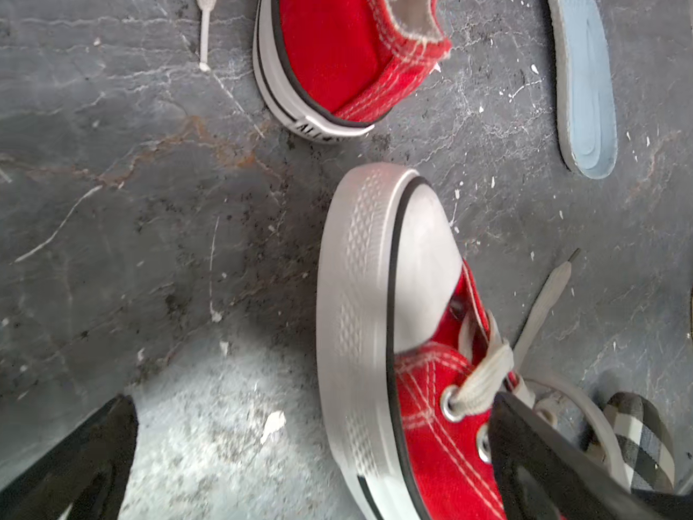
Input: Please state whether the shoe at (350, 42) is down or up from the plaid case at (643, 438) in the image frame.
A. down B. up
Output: B. up
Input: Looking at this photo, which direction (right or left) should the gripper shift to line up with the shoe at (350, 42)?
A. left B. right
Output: B. right
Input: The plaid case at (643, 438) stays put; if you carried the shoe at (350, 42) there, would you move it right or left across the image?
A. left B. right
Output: B. right
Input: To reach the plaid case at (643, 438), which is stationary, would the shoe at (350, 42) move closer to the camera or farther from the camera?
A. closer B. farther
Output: B. farther
